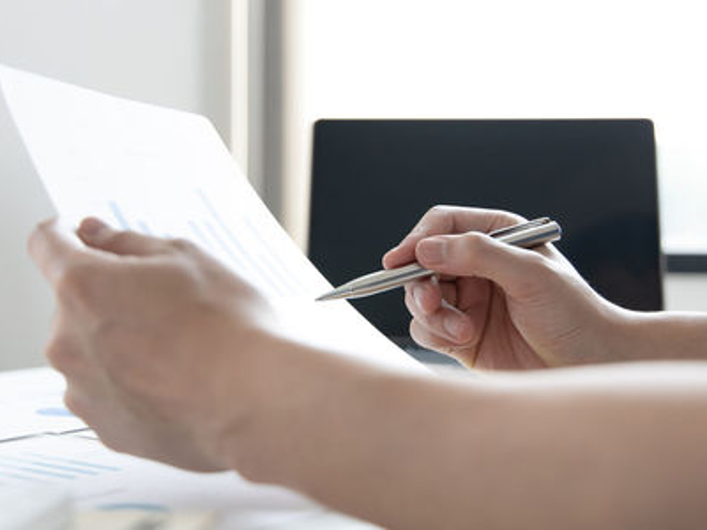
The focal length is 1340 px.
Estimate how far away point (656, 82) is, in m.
1.384
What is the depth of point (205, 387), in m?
0.505
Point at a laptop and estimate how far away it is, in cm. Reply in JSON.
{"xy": [488, 177], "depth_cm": 105.0}
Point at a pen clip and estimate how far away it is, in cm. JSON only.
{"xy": [520, 227], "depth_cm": 78.7}
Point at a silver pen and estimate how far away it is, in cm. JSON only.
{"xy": [416, 271], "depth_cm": 75.6}
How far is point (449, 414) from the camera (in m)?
0.480
